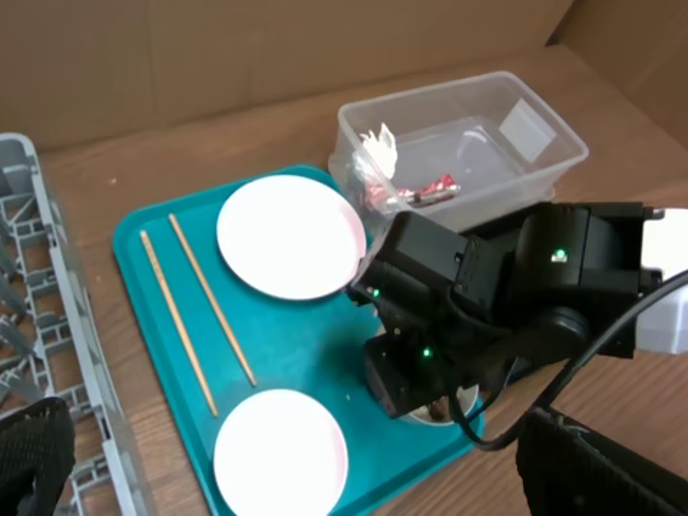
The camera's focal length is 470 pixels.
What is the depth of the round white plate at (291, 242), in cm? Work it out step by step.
Physical size ≈ 18.5 cm
Edge pixels: (218, 237), (364, 237)
Apparent size = 364 − 218 = 146 px
Distance = focal length × physical size / apparent size = 470 × 18.5 / 146 = 59.6 cm
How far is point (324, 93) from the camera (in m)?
0.771
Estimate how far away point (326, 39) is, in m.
0.686
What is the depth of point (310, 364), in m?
0.511
